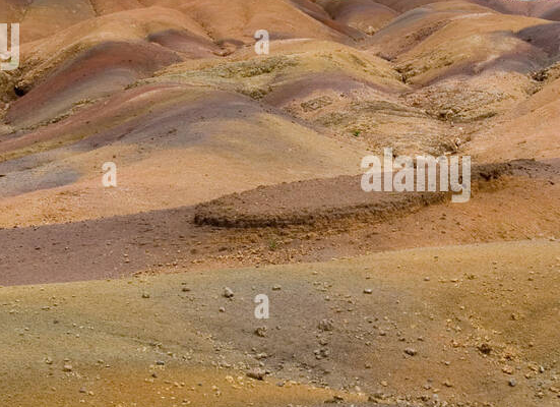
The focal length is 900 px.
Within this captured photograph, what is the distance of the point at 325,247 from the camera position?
15.4 m

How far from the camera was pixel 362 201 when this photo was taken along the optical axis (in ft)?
55.3

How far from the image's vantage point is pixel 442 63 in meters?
41.0

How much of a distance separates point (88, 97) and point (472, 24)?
826 inches

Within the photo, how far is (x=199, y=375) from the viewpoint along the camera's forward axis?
29.7 ft

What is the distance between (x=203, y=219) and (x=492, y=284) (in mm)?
7421

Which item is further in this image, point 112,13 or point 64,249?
point 112,13

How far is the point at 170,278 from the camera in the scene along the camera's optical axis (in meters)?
12.0

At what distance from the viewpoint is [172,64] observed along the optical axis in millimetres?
42732

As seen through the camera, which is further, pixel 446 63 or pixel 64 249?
pixel 446 63

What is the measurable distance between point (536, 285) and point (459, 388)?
8.16 ft

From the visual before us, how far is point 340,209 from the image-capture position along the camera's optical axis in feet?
54.6

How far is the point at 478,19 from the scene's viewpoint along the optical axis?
4861cm

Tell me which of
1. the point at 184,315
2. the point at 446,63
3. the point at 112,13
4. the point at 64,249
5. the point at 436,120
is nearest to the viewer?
the point at 184,315

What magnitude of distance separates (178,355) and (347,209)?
7598 millimetres

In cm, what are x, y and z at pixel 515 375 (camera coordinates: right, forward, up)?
(249, 925, -183)

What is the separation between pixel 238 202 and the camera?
17442 mm

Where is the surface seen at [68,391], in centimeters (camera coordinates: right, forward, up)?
(-187, 845, -169)

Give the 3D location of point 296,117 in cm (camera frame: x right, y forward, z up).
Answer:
(58, 3006, 284)

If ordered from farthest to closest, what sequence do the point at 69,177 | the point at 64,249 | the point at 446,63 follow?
the point at 446,63 > the point at 69,177 > the point at 64,249

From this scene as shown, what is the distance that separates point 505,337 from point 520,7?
62966 mm

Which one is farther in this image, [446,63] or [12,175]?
[446,63]

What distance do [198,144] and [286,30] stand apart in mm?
30219
